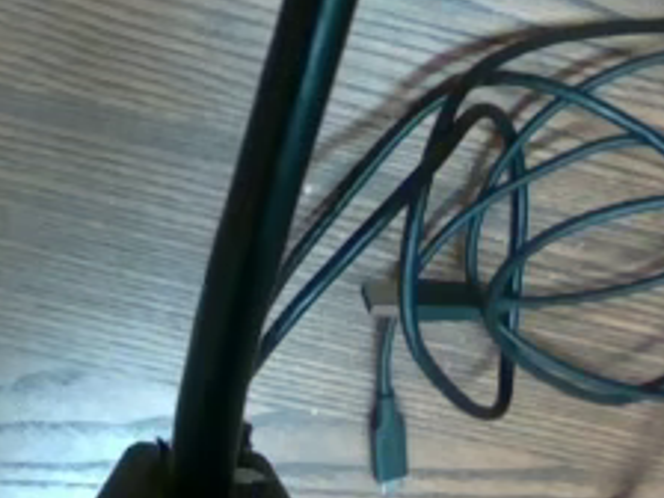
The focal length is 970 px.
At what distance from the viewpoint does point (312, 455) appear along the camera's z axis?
350 mm

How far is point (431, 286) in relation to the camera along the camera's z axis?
1.097ft

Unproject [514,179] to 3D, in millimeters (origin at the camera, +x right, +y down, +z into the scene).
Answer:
(58, -23, 323)

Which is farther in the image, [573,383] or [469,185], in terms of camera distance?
[573,383]

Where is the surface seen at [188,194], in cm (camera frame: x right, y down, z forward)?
(-4.7, -1.8, 31.2)

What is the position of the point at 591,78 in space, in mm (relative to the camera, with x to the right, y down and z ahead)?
(82, -55, 317)

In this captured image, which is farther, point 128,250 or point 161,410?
point 161,410

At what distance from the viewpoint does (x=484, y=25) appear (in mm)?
309

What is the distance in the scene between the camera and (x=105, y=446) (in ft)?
1.108

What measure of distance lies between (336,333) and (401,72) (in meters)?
0.091

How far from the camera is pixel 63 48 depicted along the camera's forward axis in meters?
0.291

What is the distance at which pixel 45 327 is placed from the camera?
0.320 metres

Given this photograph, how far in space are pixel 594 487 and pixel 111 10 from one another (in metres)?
0.240

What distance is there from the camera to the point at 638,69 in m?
0.316

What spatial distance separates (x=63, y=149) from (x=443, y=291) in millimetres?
135

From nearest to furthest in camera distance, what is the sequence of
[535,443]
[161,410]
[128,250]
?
[128,250]
[161,410]
[535,443]

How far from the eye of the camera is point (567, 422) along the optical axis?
360mm

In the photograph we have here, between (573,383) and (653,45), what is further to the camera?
(573,383)

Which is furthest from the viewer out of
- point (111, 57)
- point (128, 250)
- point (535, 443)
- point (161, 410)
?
point (535, 443)

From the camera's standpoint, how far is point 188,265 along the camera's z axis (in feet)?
1.051

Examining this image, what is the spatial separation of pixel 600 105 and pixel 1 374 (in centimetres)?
21.7

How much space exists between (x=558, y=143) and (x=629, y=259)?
49mm

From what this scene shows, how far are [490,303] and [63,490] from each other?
16.2 centimetres
